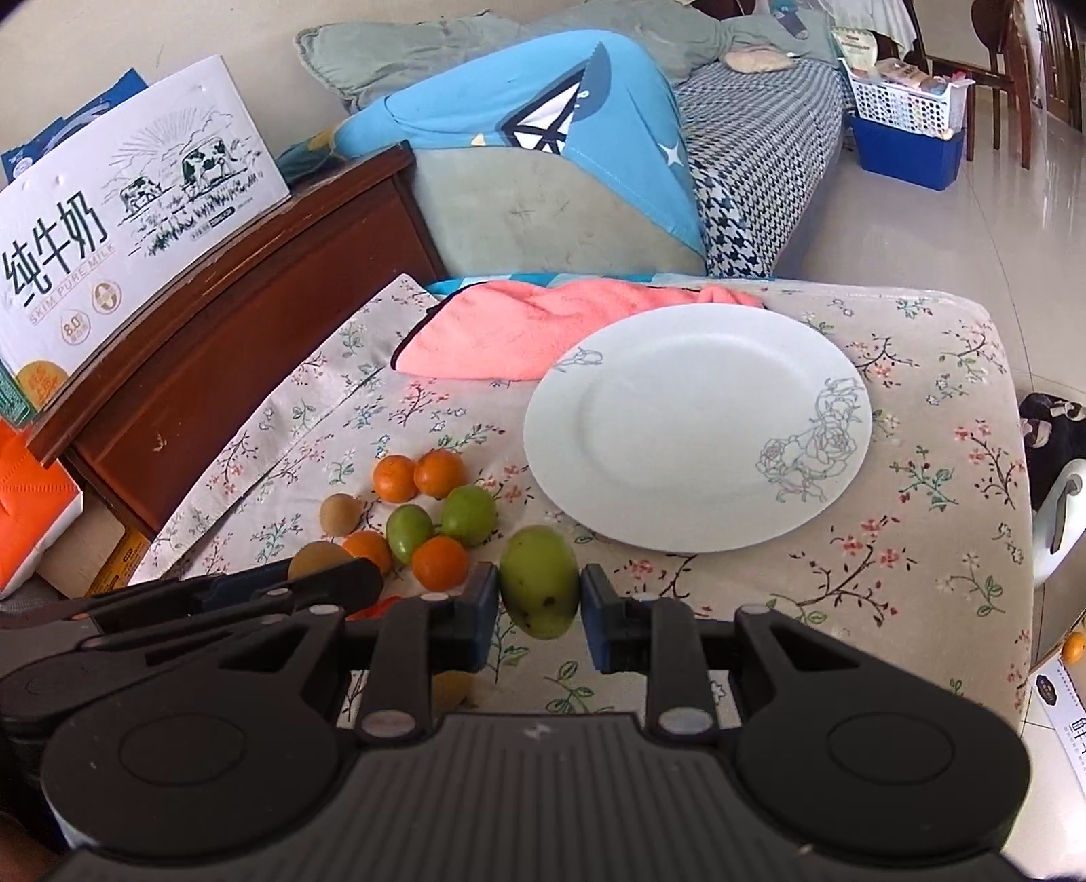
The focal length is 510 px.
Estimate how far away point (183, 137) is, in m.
0.33
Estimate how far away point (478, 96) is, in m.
0.39
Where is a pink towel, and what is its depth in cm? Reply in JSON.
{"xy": [544, 326], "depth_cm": 37.3}
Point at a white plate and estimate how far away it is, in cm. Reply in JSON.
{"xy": [700, 425], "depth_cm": 28.1}
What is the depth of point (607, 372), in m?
0.33
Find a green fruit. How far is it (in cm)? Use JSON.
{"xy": [541, 581], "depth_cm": 13.2}
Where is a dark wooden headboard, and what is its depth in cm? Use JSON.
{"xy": [225, 326], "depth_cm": 39.0}
